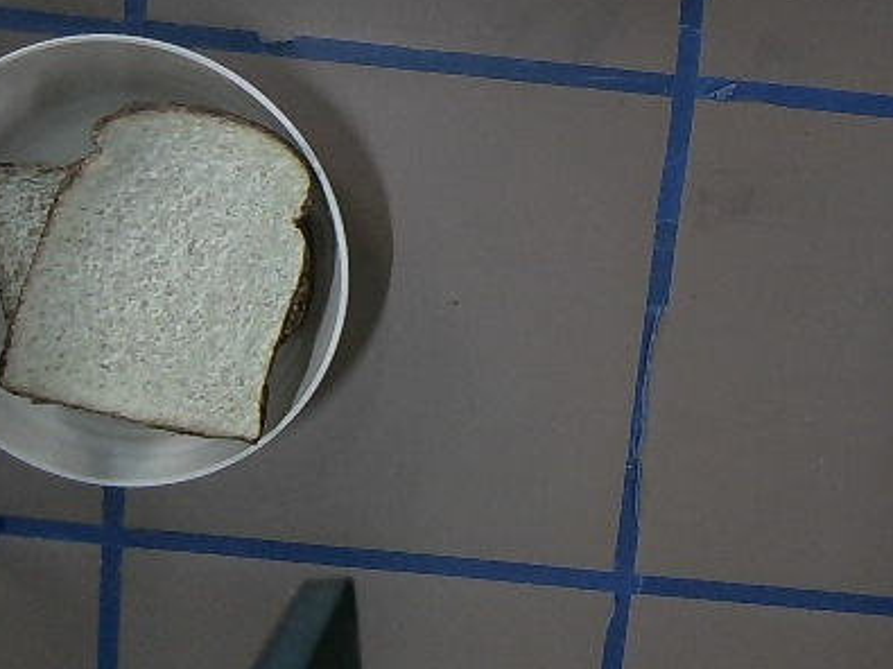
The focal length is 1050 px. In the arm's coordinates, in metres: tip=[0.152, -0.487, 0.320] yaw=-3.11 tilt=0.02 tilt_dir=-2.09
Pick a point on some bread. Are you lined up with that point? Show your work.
Bread: pixel (168, 270)
Spot straight below the gripper: (611, 283)
Gap right in the picture ~ -0.182 m
Gap up in the picture ~ 0.017 m
Picture right, in the arm's axes = (cos(yaw), sin(yaw)) = (cos(-3.11), sin(-3.11)) = (-1.000, -0.032)
Picture up, in the arm's axes = (-sin(yaw), cos(yaw)) = (0.032, -1.000)
Move = gap right * picture right + gap up * picture up = -0.182 * (-1.000, -0.032) + 0.017 * (0.032, -1.000) = (0.183, -0.011) m
Target = tip + move = (0.152, -0.487) + (0.183, -0.011) = (0.335, -0.498) m
Length of the move = sqrt(0.183**2 + (-0.011)**2) = 0.183 m
Lined up (within 0.02 m)? 0.183 >= 0.02, so no
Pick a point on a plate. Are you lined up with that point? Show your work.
Plate: pixel (32, 105)
Spot straight below the gripper: (611, 283)
Gap right in the picture ~ -0.251 m
Gap up in the picture ~ 0.086 m
Picture right, in the arm's axes = (cos(yaw), sin(yaw)) = (cos(-3.11), sin(-3.11)) = (-1.000, -0.032)
Picture up, in the arm's axes = (-sin(yaw), cos(yaw)) = (0.032, -1.000)
Move = gap right * picture right + gap up * picture up = -0.251 * (-1.000, -0.032) + 0.086 * (0.032, -1.000) = (0.254, -0.078) m
Target = tip + move = (0.152, -0.487) + (0.254, -0.078) = (0.406, -0.565) m
Length of the move = sqrt(0.254**2 + (-0.078)**2) = 0.266 m
Lined up (within 0.02 m)? 0.266 >= 0.02, so no
